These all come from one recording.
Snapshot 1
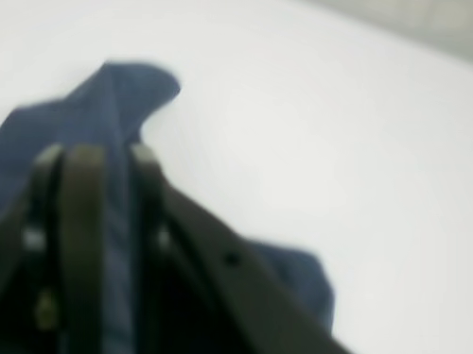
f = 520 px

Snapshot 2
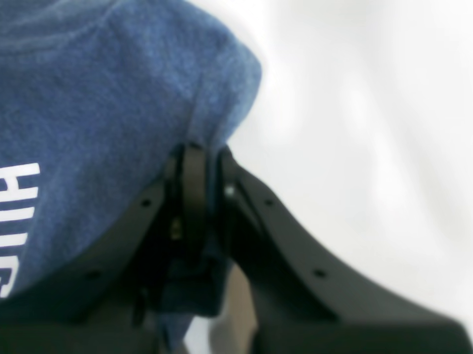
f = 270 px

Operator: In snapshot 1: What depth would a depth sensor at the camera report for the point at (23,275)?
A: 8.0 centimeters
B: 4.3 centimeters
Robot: A
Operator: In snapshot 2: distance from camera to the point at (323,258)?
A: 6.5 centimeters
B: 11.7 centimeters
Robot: A
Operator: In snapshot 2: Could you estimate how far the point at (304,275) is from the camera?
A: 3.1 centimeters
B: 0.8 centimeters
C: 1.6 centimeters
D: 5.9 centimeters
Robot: D
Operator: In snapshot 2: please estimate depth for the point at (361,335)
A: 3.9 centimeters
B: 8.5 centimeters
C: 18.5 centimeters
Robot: A
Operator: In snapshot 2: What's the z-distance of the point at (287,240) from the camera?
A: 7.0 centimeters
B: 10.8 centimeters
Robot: A
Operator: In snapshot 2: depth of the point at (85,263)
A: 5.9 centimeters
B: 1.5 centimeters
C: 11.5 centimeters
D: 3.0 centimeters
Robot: A
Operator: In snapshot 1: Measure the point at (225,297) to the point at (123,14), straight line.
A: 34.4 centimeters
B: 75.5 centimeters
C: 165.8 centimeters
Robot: A
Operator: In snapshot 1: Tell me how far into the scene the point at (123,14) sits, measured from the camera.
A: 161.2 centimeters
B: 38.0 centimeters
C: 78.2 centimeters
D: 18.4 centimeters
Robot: B
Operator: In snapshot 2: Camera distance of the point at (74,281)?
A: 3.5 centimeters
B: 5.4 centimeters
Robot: B
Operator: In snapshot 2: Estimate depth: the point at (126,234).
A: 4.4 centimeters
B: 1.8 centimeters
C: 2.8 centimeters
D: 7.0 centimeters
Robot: D
